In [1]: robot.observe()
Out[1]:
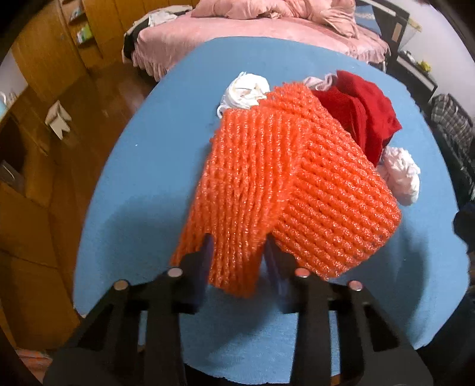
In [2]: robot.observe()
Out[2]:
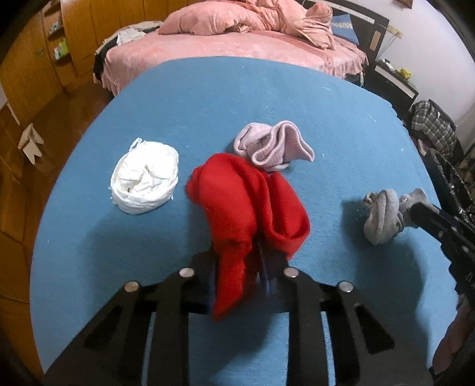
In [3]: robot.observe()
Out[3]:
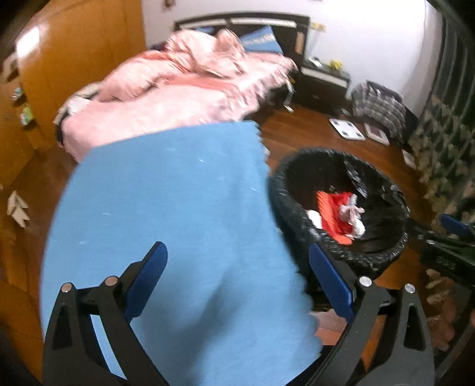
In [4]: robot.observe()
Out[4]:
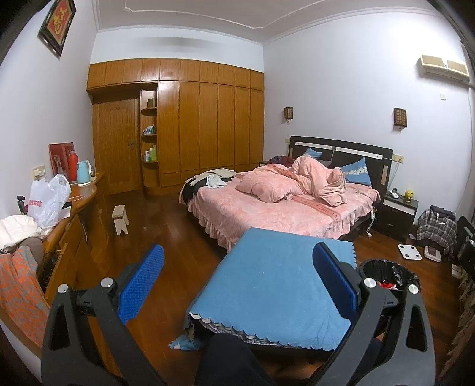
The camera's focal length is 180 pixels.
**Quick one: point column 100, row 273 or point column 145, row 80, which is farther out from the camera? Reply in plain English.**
The farther one is point column 145, row 80.

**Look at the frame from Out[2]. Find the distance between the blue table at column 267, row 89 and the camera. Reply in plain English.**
Around 9.5 inches.

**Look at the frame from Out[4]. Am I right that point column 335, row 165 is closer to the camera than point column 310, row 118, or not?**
Yes

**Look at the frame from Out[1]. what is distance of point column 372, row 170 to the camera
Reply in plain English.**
Depth: 3.8 inches.

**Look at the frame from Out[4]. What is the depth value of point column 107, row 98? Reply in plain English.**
It's 99.6 inches away.

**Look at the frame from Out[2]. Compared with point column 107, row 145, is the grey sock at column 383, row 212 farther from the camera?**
No

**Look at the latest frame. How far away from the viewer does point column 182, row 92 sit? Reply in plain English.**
Its depth is about 112.4 inches.

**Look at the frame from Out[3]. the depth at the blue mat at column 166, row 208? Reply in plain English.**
Approximately 13.1 inches.

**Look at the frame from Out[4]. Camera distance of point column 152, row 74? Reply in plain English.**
96.2 inches.

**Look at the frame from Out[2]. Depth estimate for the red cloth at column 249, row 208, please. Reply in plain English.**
Maybe 4.2 inches.

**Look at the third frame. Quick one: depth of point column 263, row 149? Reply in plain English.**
It's 17.8 inches away.

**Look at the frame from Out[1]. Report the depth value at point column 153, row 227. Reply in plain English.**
Its depth is about 5.9 inches.

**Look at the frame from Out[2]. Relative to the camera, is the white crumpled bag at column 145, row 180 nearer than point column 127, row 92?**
Yes

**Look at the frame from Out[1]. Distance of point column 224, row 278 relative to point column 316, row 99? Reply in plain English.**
Straight line: 5.8 inches.

